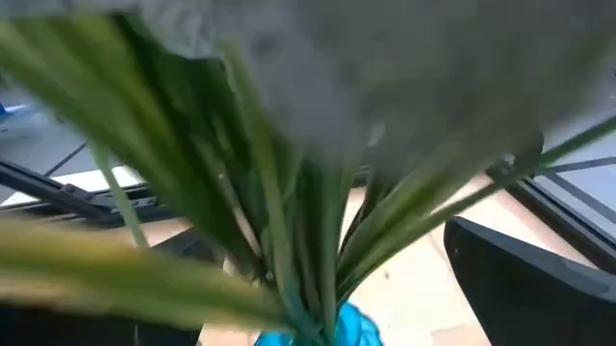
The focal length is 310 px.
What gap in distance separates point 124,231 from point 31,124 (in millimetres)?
3727

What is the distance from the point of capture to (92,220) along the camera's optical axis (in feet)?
1.290

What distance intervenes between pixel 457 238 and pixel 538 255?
0.024 metres

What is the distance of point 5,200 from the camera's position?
1.561 feet

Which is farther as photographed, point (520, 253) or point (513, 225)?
point (513, 225)

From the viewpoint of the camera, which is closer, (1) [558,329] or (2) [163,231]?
(1) [558,329]

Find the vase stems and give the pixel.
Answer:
(289,239)

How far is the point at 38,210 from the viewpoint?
0.426 meters

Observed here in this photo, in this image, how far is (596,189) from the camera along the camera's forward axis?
146.0 centimetres

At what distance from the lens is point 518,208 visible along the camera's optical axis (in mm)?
336

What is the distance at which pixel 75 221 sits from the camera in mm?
395

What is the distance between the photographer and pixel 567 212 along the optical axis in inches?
11.87

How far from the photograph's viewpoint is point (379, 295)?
0.267 m

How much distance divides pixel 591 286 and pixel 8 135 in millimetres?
4073

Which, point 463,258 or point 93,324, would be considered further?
point 463,258

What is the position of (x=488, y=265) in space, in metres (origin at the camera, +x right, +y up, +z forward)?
(0.049, -0.025, 0.084)

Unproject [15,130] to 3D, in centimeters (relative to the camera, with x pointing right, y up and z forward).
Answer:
(-282.7, 43.4, 296.8)
